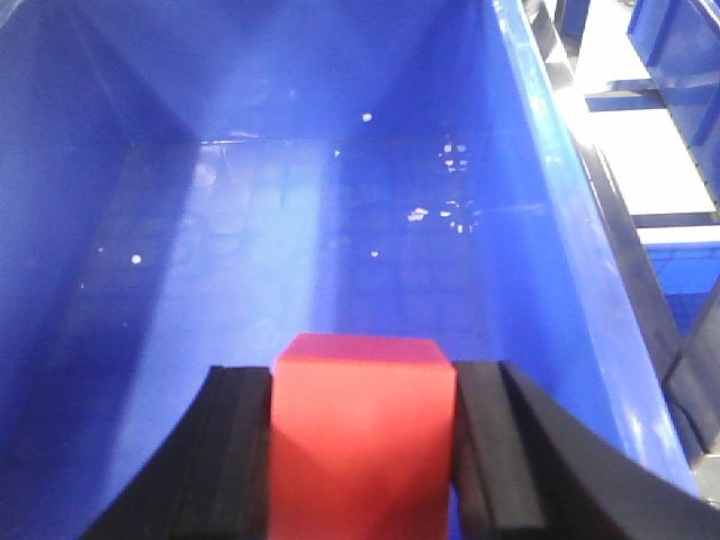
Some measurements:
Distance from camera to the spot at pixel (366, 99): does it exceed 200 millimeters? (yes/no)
Yes
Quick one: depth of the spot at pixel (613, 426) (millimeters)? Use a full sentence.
The picture puts the spot at pixel (613, 426) at a depth of 187 millimeters.
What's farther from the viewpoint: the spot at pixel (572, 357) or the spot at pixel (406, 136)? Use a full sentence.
Of the spot at pixel (572, 357) and the spot at pixel (406, 136), the more distant from the viewpoint is the spot at pixel (406, 136).
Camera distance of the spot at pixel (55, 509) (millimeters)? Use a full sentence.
The camera is separated from the spot at pixel (55, 509) by 332 millimeters.
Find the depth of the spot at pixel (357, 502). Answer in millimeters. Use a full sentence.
From the look of it, the spot at pixel (357, 502) is 100 millimeters from the camera.
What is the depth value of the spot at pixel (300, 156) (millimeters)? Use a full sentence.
The camera is separated from the spot at pixel (300, 156) by 521 millimeters.
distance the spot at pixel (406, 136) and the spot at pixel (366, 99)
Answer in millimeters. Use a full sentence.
The 3D distance between the spot at pixel (406, 136) and the spot at pixel (366, 99) comes to 55 millimeters.
